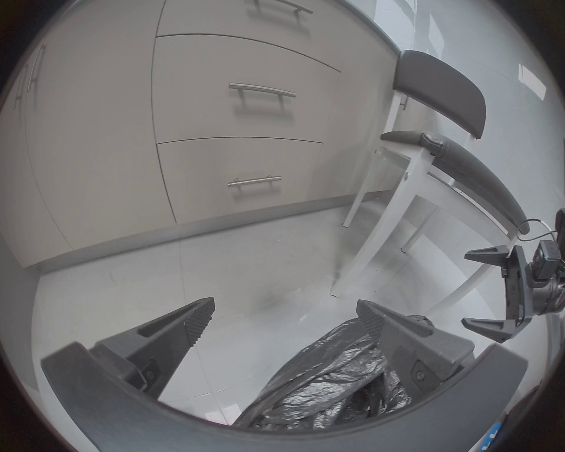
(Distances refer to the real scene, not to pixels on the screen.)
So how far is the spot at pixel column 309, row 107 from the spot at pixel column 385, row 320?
About 46.0 centimeters apart.
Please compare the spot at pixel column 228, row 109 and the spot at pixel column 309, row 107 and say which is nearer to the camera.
The spot at pixel column 228, row 109 is in front.
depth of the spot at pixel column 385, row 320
5.5 centimeters.
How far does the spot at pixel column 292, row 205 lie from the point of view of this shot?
It's 65.2 centimeters away.
